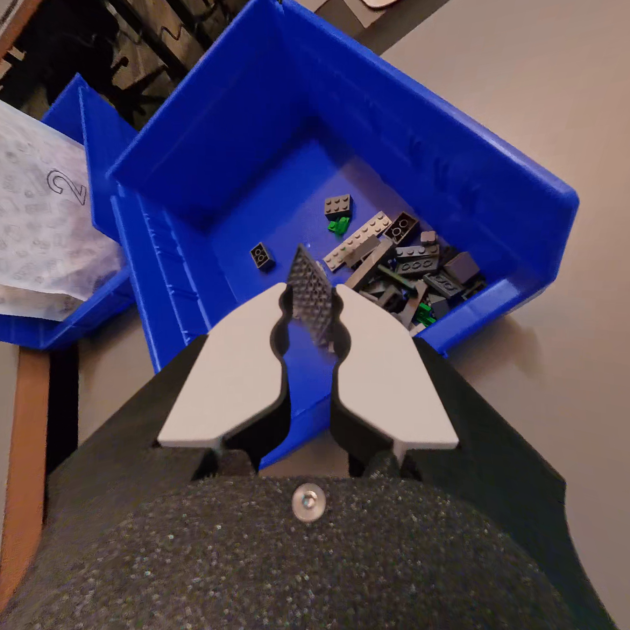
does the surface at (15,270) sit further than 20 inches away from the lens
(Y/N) N
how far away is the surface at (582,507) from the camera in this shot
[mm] 157 millimetres
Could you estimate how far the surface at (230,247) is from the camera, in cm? 31.5 centimetres
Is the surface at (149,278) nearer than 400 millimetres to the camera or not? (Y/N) Y
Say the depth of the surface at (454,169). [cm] 14.6 centimetres
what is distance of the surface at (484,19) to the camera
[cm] 23.7 centimetres
